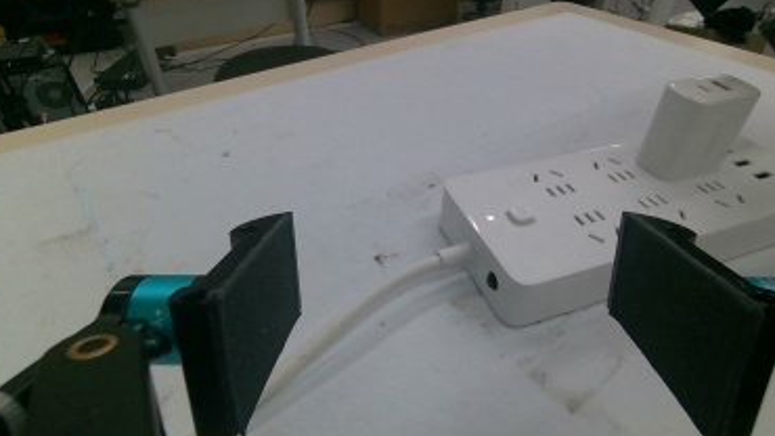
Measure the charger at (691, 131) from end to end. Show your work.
Actual span ≈ 6.1 cm
Opposite edges: (668, 180), (720, 75)
Span in pixels = sqrt((720 - 668)^2 + (180 - 75)^2) = 117 px
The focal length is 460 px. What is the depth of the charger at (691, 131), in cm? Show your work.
Depth = focal length * actual span / span in pixels = 460 * 6.1 / 117 = 24.0 cm
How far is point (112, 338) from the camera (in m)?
0.065
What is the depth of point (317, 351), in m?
0.196
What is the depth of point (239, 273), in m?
0.078
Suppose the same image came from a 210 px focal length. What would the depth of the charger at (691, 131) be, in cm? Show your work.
Depth = focal length * actual span / span in pixels = 210 * 6.1 / 117 = 10.9 cm
